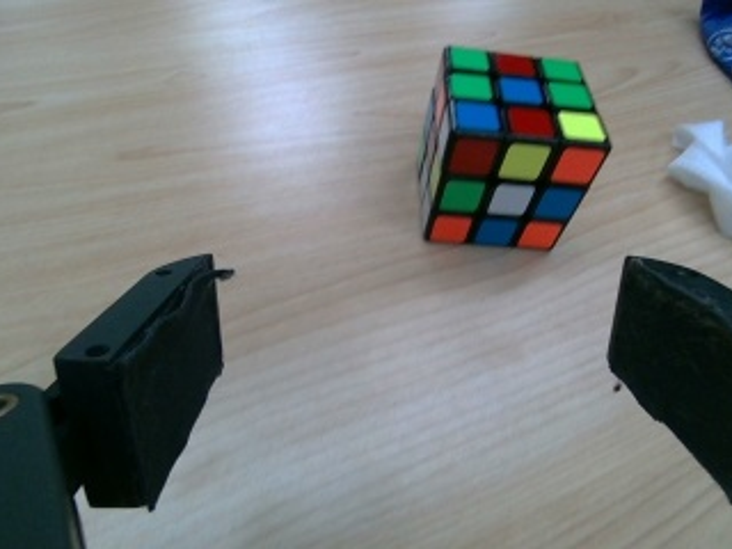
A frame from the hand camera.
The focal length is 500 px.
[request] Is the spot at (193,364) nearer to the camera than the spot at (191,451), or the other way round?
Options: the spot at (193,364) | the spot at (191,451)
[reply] the spot at (193,364)
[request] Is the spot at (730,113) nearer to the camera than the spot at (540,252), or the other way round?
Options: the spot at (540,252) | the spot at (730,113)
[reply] the spot at (540,252)
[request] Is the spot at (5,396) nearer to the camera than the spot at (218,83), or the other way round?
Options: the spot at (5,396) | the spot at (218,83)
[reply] the spot at (5,396)
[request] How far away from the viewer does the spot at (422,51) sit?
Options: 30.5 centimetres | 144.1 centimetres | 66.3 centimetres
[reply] 30.5 centimetres
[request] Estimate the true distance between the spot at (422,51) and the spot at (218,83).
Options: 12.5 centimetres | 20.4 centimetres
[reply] 12.5 centimetres
